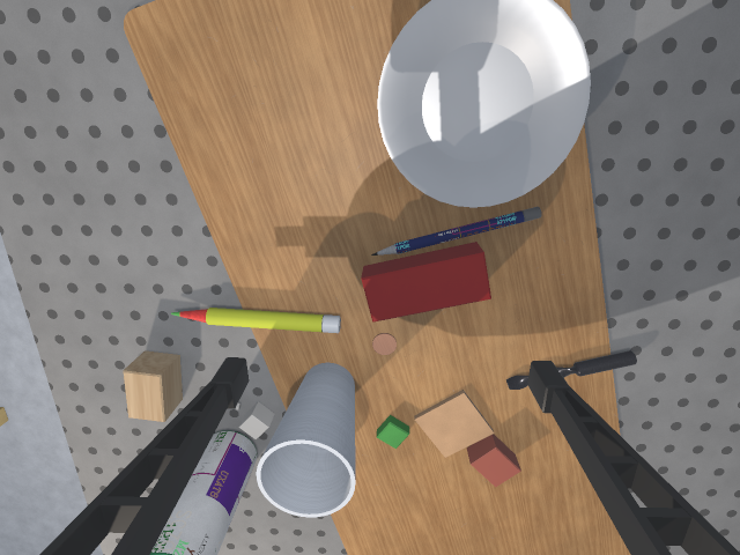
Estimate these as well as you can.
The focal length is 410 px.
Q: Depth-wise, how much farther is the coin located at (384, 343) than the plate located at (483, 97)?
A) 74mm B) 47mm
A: A
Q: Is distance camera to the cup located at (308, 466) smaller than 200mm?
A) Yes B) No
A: B
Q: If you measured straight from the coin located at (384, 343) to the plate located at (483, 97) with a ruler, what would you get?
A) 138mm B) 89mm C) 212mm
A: C
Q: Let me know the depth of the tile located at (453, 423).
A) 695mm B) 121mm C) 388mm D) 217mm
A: C
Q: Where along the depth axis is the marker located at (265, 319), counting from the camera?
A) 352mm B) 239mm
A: A
